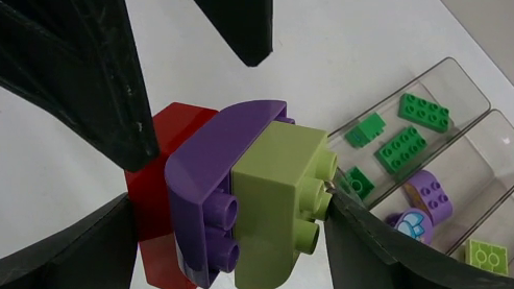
Depth to the purple brick at column 197, row 172, please. Answer: ~111 millimeters.
Jaw opening for the green brick at column 396, row 153? Answer: ~33 millimeters.
